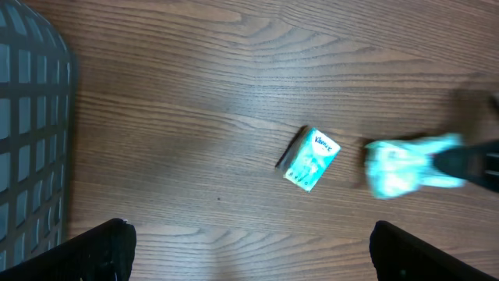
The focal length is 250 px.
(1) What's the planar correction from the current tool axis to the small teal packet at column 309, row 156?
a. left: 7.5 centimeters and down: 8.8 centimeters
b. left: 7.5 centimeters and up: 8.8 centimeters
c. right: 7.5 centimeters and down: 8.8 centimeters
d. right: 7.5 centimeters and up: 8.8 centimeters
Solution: c.
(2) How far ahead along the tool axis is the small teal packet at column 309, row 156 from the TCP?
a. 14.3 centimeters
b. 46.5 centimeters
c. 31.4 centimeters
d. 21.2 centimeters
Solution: d.
